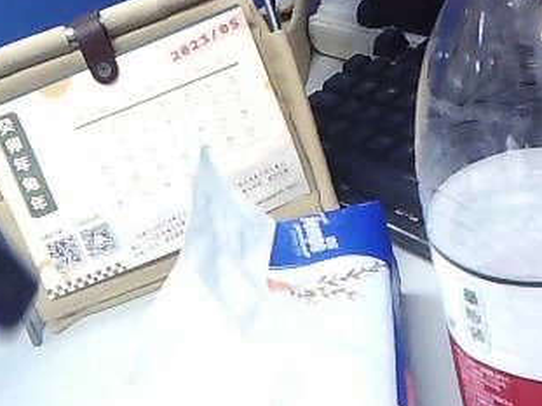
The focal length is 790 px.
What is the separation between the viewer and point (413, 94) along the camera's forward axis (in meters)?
0.484

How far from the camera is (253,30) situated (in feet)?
1.419

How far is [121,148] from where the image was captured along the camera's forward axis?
434mm

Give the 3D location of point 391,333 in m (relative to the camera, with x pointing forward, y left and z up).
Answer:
(0.314, -0.046, -0.050)

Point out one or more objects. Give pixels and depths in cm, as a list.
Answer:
- dispenser (333, 270): 34.3 cm

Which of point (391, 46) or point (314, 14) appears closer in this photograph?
point (391, 46)

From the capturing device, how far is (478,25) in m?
0.195

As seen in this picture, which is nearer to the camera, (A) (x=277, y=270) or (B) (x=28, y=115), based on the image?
(A) (x=277, y=270)

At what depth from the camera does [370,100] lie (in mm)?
498

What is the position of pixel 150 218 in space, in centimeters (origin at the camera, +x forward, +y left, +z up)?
(44.4, 6.8, -0.9)

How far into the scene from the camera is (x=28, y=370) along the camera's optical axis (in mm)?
439

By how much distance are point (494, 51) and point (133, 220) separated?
285 millimetres

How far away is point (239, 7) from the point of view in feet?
1.396

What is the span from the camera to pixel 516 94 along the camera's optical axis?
0.643ft

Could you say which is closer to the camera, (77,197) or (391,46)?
(77,197)

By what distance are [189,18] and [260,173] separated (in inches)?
3.71

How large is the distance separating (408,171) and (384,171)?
0.046 ft

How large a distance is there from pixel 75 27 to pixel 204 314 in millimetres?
206
